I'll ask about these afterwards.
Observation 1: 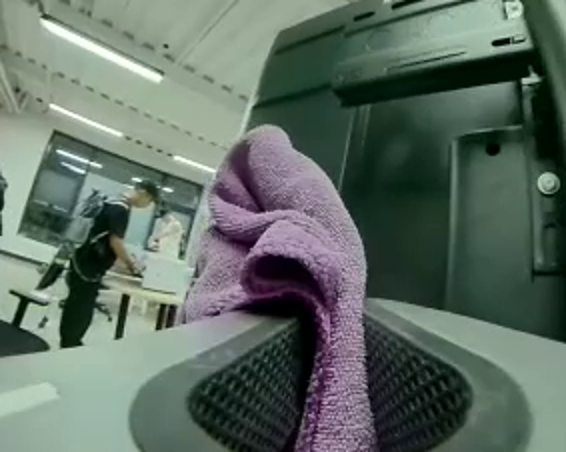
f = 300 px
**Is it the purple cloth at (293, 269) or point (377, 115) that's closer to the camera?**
purple cloth at (293, 269)

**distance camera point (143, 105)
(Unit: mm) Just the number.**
4100

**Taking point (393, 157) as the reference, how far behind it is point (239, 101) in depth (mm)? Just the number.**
3033

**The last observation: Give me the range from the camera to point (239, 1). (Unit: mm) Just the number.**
1875

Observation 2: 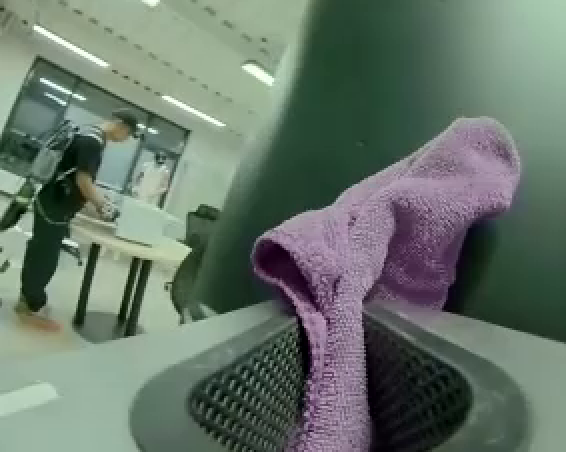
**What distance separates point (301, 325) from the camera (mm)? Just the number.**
96

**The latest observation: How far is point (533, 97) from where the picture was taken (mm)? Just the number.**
110

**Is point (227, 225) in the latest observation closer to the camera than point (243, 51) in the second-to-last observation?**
yes

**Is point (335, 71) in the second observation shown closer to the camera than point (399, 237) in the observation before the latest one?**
yes

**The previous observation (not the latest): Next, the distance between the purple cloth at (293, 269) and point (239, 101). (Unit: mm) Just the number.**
3604

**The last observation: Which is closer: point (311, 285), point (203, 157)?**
point (311, 285)

